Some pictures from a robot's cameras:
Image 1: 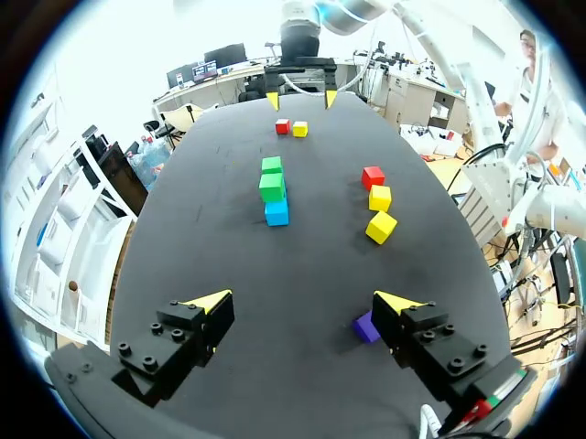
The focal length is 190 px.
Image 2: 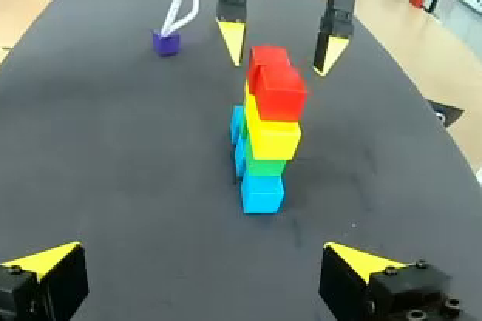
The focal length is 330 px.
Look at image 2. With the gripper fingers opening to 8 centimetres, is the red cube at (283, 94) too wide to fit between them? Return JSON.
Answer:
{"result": false}
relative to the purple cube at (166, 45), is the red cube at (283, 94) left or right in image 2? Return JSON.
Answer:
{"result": "right"}
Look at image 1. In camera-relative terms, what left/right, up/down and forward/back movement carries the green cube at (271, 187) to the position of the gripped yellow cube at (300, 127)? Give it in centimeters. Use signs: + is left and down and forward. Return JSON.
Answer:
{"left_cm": -3.6, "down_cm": -18.5, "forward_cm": 17.3}
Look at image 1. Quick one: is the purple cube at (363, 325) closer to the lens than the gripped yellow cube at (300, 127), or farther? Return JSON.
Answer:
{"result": "closer"}
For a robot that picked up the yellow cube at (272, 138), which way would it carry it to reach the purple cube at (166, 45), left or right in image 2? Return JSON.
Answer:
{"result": "left"}
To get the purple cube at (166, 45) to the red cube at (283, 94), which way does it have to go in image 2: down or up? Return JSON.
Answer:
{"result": "down"}
